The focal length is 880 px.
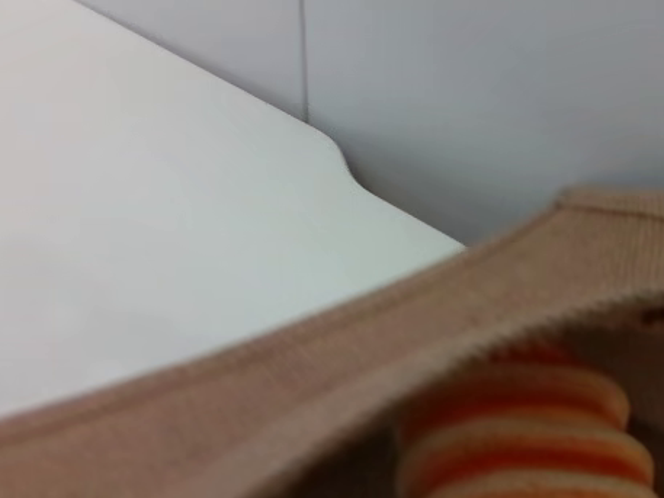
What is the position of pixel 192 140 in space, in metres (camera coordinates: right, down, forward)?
(-0.073, -0.057, 0.466)

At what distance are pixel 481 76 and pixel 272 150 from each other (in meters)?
0.13

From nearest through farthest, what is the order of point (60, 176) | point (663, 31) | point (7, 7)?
1. point (663, 31)
2. point (60, 176)
3. point (7, 7)

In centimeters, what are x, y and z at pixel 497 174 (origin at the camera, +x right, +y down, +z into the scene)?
(7.5, -3.3, 39.4)

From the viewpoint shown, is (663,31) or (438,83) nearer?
(663,31)

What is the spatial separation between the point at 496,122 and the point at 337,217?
0.09 m

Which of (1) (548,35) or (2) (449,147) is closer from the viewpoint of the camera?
(1) (548,35)

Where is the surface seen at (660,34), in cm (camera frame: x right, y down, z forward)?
(11.4, -7.5, 30.6)

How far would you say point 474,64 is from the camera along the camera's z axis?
37.2cm

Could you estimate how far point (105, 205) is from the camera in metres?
0.42

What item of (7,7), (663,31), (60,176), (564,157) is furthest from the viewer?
(7,7)

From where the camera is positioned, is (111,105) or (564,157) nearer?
(564,157)

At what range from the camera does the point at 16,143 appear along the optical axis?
470mm

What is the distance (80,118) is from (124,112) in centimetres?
2.3

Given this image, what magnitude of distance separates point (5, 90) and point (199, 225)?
0.583ft

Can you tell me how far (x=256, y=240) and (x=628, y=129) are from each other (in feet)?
0.55

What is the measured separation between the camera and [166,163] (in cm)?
45.0

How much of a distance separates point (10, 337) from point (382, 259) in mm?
157

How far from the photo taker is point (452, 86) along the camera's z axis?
1.267 feet

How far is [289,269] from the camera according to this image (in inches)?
15.14

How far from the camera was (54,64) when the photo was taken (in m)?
0.54

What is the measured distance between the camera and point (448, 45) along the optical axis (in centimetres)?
37.6

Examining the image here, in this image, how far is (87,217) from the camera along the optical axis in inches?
16.45
